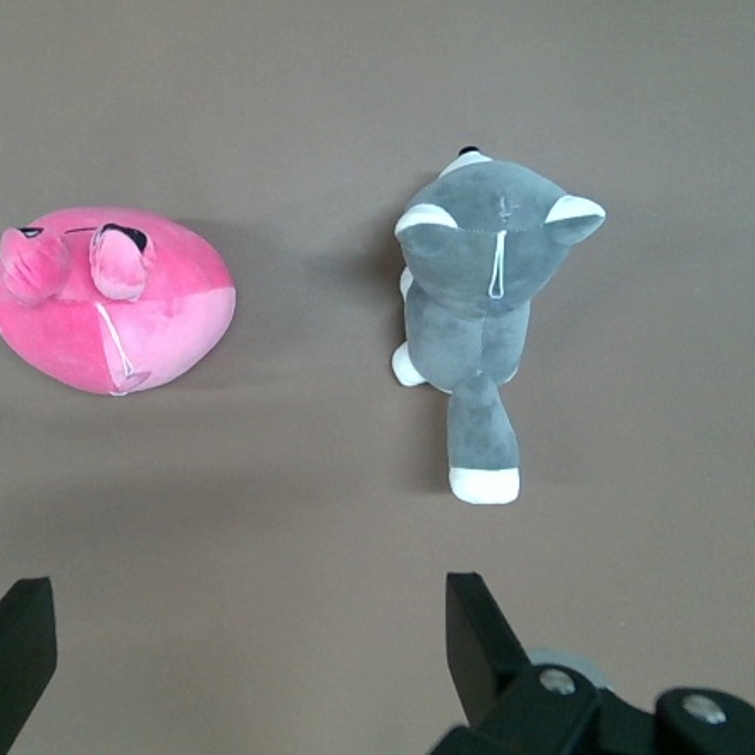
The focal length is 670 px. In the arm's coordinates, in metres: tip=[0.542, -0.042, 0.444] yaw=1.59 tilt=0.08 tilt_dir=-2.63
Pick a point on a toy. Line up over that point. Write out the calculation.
Toy: at (112, 298)
Going straight down, the gripper lands at: (296, 385)
Gap right in the picture ~ -0.115 m
Gap up in the picture ~ 0.079 m
Picture right, in the arm's axes = (cos(yaw), sin(yaw)) = (cos(1.59), sin(1.59)) = (-0.019, 1.000)
Picture up, in the arm's axes = (-sin(yaw), cos(yaw)) = (-1.000, -0.019)
Move = gap right * picture right + gap up * picture up = -0.115 * (-0.019, 1.000) + 0.079 * (-1.000, -0.019) = (-0.077, -0.117) m
Target = tip + move = (0.542, -0.042) + (-0.077, -0.117) = (0.465, -0.159) m
Length of the move = sqrt((-0.077)**2 + (-0.117)**2) = 0.140 m
Already lined up (within 0.02 m)? 0.140 >= 0.02, so no
